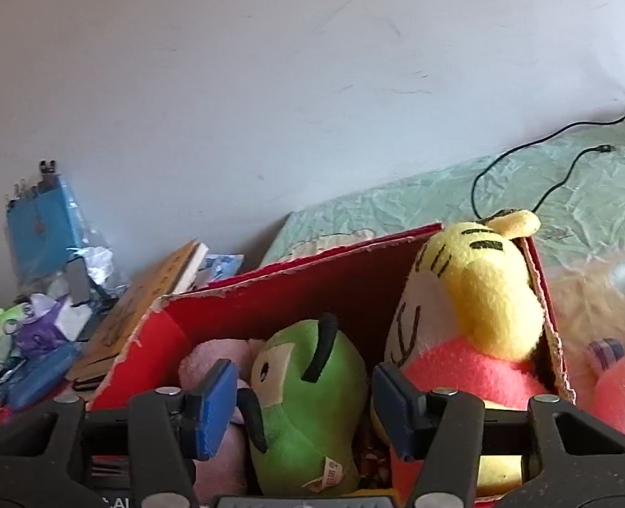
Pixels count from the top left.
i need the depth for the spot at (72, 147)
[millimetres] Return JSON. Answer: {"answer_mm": 812}
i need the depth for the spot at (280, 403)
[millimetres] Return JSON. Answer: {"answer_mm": 243}
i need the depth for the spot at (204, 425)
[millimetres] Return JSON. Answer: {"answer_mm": 96}
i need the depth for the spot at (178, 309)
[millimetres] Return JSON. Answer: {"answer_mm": 376}
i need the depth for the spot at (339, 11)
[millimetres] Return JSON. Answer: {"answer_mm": 589}
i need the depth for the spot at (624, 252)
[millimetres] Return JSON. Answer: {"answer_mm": 360}
